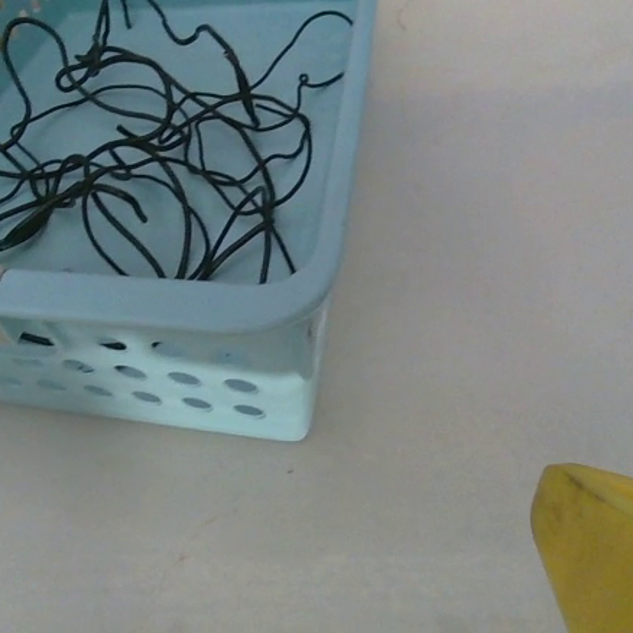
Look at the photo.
In the direction the gripper is pointing, how far off is the blue basket at pixel x=217, y=304? 0.8 in
For alignment with the blue basket at pixel x=217, y=304, how should the TCP move across and up or down in its own frame? 0.2 in to the left, 1.0 in up
